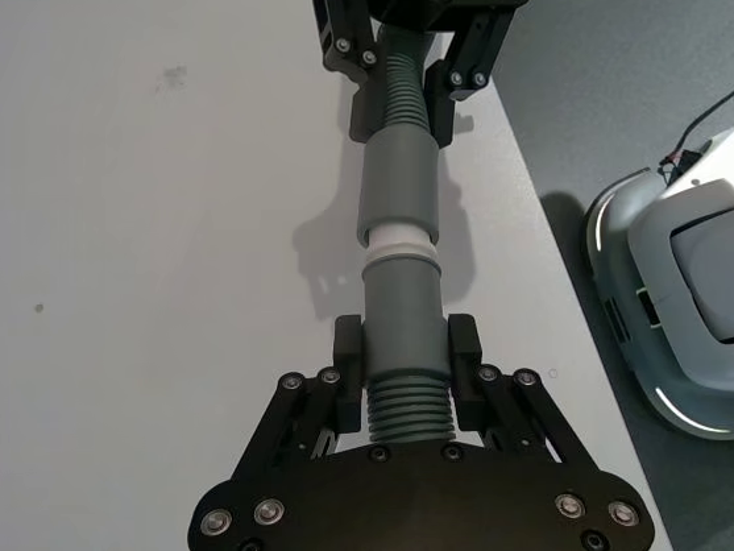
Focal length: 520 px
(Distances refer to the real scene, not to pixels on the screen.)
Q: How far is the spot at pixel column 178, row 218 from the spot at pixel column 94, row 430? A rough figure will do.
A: I'd say 12 centimeters.
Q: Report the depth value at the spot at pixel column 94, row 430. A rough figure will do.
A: The depth is 28 centimeters.
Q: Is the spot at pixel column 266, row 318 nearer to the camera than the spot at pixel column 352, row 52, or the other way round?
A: The spot at pixel column 352, row 52 is closest.
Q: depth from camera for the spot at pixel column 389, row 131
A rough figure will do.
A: It's about 18 centimeters away.
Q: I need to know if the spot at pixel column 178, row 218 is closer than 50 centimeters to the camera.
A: yes
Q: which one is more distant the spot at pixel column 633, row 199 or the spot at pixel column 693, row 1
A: The spot at pixel column 693, row 1, by depth.
